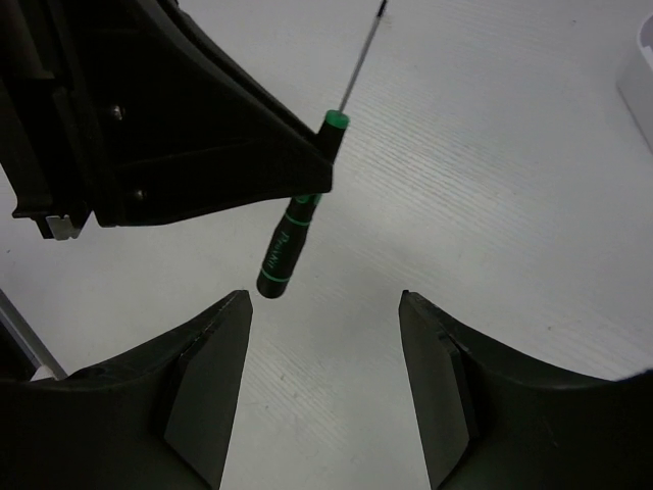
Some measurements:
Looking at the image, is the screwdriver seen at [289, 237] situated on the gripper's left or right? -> The answer is left.
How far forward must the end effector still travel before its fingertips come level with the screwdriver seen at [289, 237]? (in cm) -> That'd be 4.2cm.
